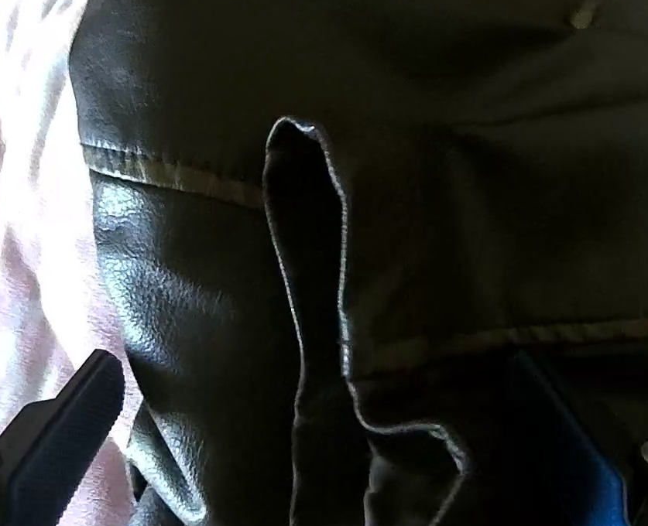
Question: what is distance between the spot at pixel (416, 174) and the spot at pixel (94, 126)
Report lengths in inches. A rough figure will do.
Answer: Approximately 3 inches.

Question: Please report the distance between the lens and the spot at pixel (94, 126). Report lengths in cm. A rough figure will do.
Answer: Approximately 10 centimeters.

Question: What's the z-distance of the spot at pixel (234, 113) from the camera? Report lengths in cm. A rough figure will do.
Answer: Approximately 9 centimeters.

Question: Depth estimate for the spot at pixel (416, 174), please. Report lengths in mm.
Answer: Approximately 93 millimeters.

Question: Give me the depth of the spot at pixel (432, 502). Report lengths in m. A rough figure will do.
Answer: Approximately 0.09 meters.

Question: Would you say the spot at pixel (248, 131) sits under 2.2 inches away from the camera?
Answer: No.

